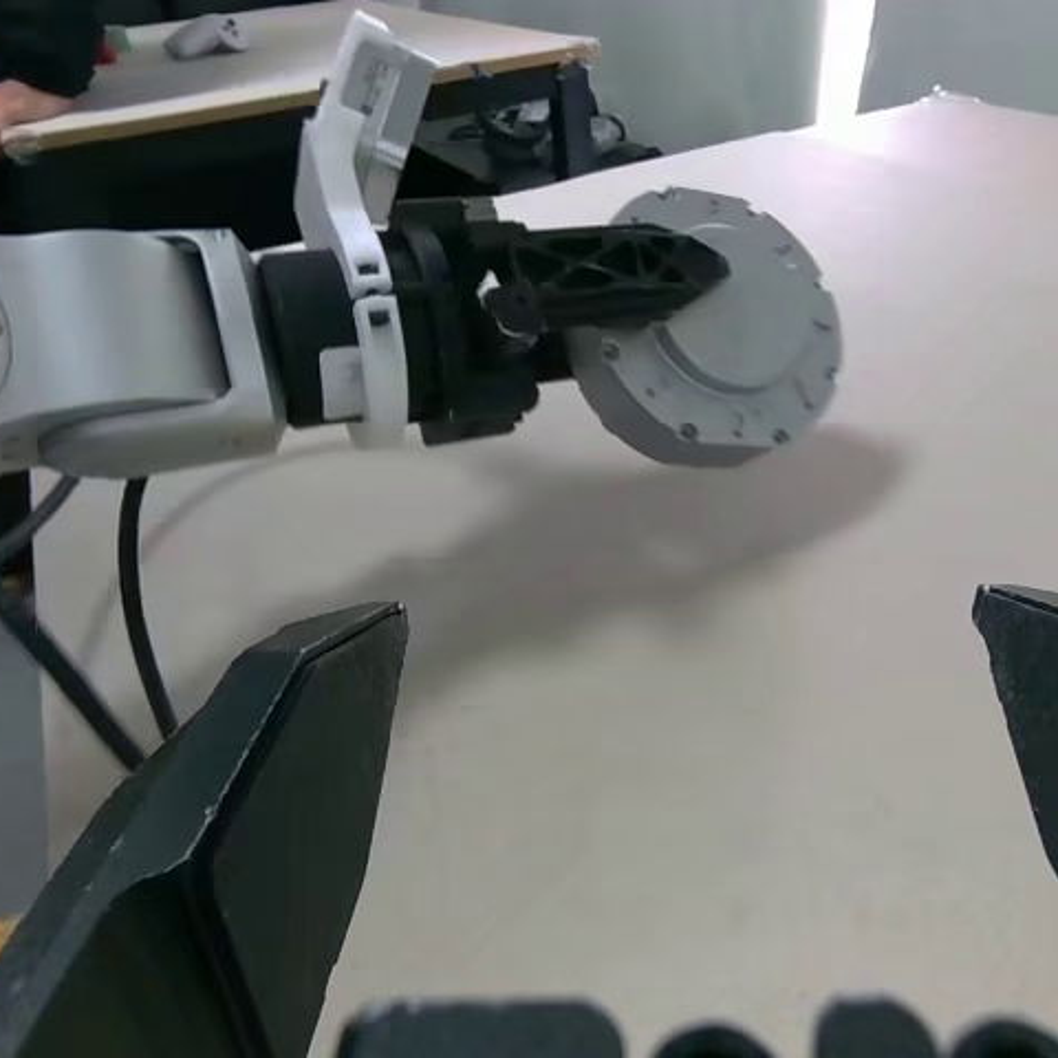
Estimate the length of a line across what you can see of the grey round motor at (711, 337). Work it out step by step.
Physical size ≈ 8.9 cm
Edge pixels: (659, 462), (764, 211)
Apparent size = √((764 - 659)² + (462 - 211)²) = 272 px
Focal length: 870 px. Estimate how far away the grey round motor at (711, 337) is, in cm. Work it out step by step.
Depth = focal length · physical size / apparent size = 870 · 8.9 / 272 = 28.5 cm
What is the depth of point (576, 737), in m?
0.23
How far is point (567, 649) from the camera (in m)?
0.26
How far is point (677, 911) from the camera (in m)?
0.19
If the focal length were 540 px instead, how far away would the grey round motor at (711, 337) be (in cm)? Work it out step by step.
Depth = focal length · physical size / apparent size = 540 · 8.9 / 272 = 17.7 cm
